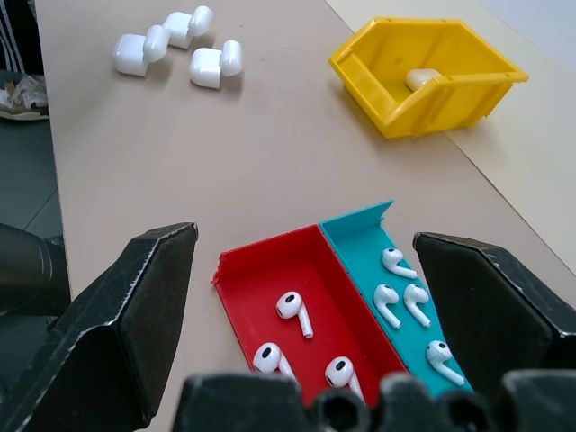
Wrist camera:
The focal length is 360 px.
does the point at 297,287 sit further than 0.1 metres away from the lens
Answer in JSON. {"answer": true}
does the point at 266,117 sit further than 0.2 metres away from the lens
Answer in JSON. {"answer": true}
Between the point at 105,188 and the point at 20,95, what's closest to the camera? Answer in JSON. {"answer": "point at 105,188"}
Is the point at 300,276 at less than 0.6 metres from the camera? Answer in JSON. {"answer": true}
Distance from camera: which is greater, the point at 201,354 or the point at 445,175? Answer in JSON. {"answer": "point at 445,175"}
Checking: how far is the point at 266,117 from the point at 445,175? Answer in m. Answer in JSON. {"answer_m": 0.188}
